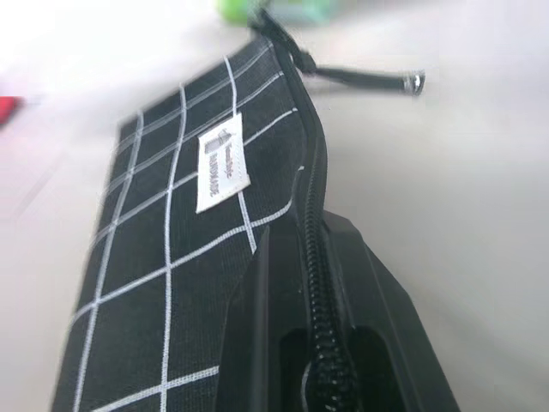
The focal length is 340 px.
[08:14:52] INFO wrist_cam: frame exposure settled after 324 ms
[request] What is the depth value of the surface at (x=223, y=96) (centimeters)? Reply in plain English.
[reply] The estimated depth of the surface at (x=223, y=96) from the camera is 19 cm.
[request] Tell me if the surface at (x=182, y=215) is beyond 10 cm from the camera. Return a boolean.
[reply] true
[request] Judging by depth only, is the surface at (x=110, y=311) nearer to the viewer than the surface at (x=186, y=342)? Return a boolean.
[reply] false
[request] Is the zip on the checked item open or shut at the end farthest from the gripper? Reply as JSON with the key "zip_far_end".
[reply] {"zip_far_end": "shut"}
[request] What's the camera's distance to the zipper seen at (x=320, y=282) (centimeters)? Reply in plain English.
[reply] The zipper seen at (x=320, y=282) lies at roughly 7 cm from the camera.
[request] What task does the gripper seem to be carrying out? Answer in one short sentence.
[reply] It seems to be handling the zip of a dark checked fabric pouch.
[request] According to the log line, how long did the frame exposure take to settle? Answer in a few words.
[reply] 324 ms
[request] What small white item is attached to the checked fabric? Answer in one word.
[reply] Label
